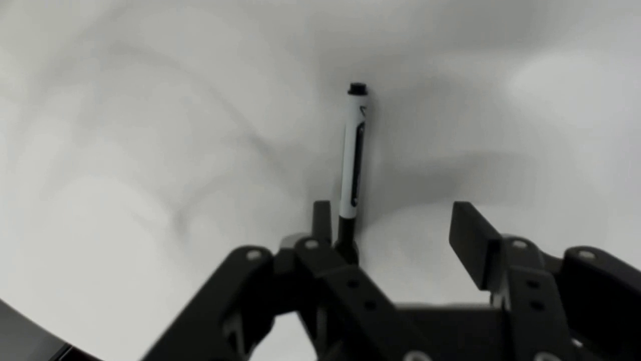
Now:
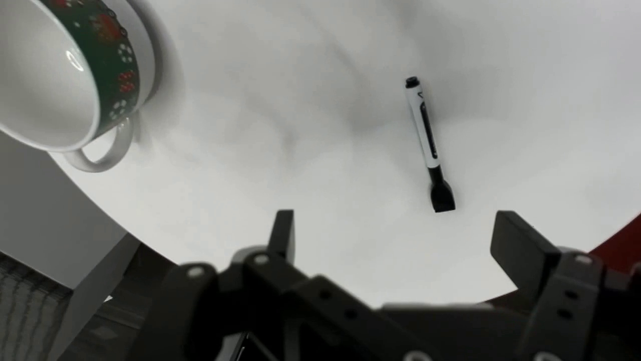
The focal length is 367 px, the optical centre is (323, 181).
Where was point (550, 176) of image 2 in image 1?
hidden
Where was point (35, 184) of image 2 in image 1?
out of view
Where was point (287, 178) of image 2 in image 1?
[140, 167]
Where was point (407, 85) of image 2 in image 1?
[350, 91]
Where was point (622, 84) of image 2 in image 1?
[607, 190]
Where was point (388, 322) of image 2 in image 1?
on the gripper
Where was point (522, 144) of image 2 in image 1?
hidden
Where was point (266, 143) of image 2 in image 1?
[125, 104]
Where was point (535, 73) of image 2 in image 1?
[514, 138]
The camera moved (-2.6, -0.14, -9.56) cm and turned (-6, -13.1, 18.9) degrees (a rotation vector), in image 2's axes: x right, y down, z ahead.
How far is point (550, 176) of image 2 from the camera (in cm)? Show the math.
Same point in image 1: hidden, so can't triangulate
Depth ≈ 28.1 cm
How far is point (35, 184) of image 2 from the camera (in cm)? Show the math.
Same point in image 1: out of view, so can't triangulate
Depth ≈ 102.9 cm
